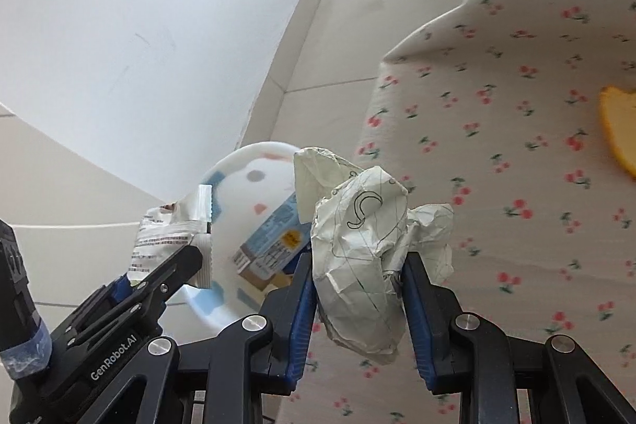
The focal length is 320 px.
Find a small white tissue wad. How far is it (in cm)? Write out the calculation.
Location: (365, 229)
Edges: (319, 311), (392, 178)
Size in the image = √((392 − 319)² + (311 − 178)²) = 152 px
Physical size ≈ 5.3 cm
Depth = focal length × physical size / size in the image = 320 × 5.3 / 152 = 11.2 cm
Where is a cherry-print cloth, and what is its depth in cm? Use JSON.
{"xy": [621, 290], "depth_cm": 13.7}
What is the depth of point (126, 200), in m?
0.338
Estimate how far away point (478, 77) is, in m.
0.230
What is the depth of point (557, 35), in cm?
17.4
